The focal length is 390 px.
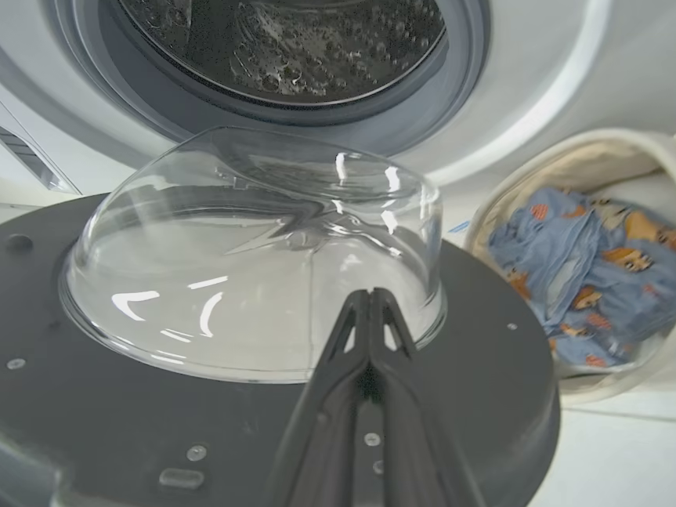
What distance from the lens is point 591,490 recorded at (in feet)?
1.669

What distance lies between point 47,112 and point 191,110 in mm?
116

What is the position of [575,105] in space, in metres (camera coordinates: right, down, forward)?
(0.193, -0.121, 0.294)

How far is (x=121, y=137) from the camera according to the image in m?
0.382

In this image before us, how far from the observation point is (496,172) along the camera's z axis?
0.424 meters

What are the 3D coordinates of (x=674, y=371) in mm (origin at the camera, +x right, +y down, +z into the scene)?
(250, 89, 263)

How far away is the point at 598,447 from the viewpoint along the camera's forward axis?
512 mm

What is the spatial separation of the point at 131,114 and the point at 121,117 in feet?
0.040

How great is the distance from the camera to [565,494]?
1.796 ft

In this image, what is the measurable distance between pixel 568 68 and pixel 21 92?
424mm

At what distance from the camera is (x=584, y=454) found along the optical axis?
20.81 inches

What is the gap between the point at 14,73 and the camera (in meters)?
0.301

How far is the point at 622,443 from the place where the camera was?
47.9cm

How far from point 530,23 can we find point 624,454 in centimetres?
54.1

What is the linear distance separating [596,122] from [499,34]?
12.6 centimetres

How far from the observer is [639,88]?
0.258 m

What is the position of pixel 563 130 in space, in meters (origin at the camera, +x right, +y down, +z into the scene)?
(0.201, -0.110, 0.325)

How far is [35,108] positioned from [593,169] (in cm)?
50.5
